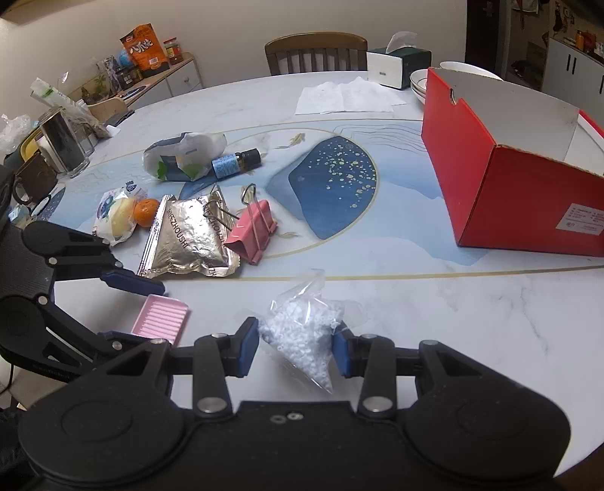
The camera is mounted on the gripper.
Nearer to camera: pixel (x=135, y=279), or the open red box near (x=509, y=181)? open red box near (x=509, y=181)
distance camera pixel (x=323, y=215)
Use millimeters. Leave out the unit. 280
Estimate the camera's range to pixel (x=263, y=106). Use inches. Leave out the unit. 19.0
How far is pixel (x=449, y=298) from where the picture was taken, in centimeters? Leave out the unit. 20.4
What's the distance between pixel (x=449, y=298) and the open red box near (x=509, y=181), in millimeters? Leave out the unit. 107
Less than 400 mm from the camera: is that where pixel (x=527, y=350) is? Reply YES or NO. YES
